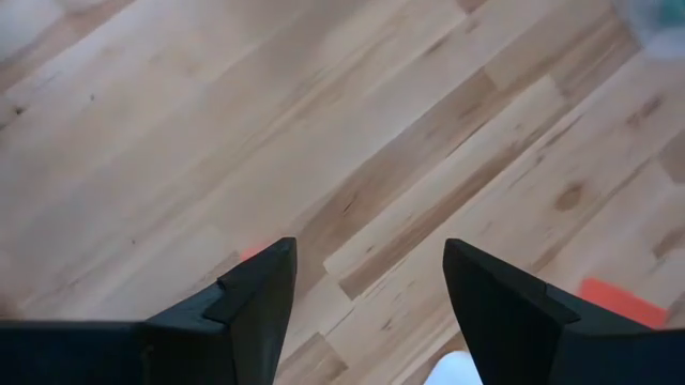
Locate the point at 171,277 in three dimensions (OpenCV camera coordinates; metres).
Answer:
(-0.142, 0.067, 0.284)

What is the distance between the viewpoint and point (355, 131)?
0.987 feet

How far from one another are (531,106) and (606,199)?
0.119 meters

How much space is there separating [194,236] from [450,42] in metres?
0.281

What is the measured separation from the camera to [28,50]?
26.7 centimetres

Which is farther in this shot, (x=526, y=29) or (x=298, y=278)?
(x=526, y=29)

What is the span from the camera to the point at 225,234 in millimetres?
288

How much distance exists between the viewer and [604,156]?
0.334 meters

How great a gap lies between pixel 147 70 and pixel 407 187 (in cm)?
23.7

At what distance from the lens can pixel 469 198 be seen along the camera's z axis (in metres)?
0.315

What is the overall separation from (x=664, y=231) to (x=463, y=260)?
15.12 inches

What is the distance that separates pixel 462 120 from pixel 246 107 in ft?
0.625

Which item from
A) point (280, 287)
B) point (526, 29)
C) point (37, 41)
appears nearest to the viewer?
point (280, 287)

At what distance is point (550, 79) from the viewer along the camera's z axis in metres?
0.326

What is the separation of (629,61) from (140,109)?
1.490 ft

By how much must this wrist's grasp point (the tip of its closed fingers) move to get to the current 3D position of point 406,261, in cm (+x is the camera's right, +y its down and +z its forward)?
(4.4, 3.9, 19.9)

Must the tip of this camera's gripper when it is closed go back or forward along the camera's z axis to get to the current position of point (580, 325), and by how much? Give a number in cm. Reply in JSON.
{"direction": "back", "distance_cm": 5.1}

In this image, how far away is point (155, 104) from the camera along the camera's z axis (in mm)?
279

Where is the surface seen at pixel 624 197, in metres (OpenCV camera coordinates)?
(0.275, 0.002, 0.337)

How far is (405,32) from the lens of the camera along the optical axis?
1.004ft

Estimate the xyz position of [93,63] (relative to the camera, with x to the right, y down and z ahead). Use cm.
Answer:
(-20.0, -10.5, 27.3)

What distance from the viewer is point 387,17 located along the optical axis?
0.997ft

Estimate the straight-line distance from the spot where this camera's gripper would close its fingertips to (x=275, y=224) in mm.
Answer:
196

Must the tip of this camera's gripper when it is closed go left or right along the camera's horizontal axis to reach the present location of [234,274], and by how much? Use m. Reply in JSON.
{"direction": "left", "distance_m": 0.035}

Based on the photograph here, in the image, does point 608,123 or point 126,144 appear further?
point 608,123

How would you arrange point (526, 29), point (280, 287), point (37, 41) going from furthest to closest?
point (526, 29), point (37, 41), point (280, 287)
